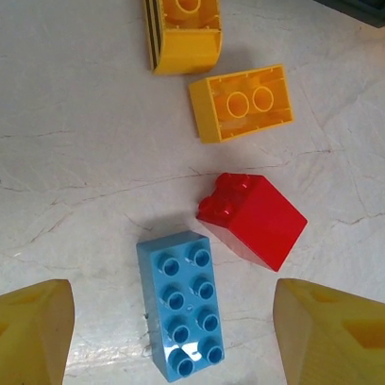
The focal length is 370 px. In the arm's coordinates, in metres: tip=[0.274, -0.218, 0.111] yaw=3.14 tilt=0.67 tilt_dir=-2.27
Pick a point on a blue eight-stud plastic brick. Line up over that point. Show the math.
Blue eight-stud plastic brick: pixel (183, 309)
Going straight down, the gripper lands at: (84, 242)
Gap right in the picture ≈ 0.042 m
Gap up in the picture ≈ -0.032 m
Picture right, in the arm's axes = (cos(yaw), sin(yaw)) = (cos(3.14), sin(3.14)) = (-1.000, 0.002)
Picture up, in the arm's axes = (-sin(yaw), cos(yaw)) = (-0.002, -1.000)
Move = gap right × picture right + gap up × picture up = 0.042 × (-1.000, 0.002) + (-0.032) × (-0.002, -1.000) = (-0.042, 0.032) m
New position = tip + move = (0.274, -0.218) + (-0.042, 0.032) = (0.232, -0.186) m
Length of the move = √((-0.042)² + 0.032²) = 0.053 m
Lined up before moving (within 0.02 m)? 0.053 ≥ 0.02, so no
